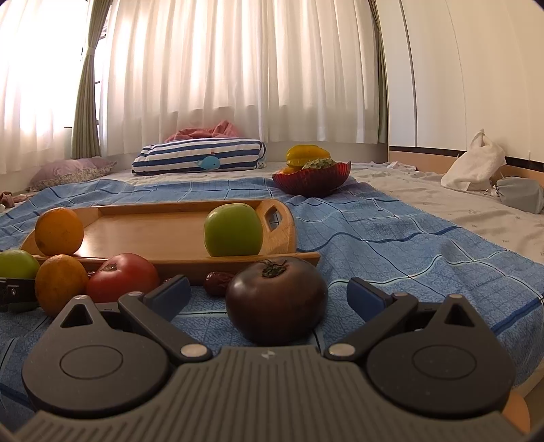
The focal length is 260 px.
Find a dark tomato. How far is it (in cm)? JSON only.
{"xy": [277, 299], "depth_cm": 13.2}
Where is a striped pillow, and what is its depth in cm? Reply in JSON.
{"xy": [199, 158], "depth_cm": 120.5}
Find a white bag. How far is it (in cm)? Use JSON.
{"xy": [476, 163], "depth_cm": 65.4}
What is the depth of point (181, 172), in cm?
123.3
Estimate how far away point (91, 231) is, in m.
0.326
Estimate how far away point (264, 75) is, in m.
1.596
